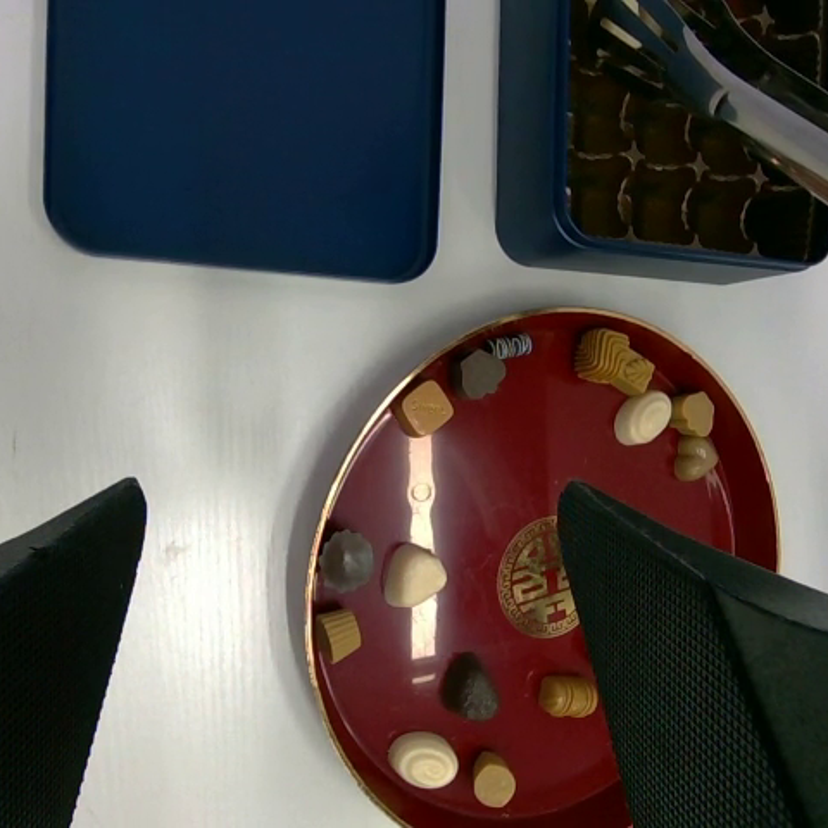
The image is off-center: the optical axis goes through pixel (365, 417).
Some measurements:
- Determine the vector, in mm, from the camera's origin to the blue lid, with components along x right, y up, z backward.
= [-64, 137, -325]
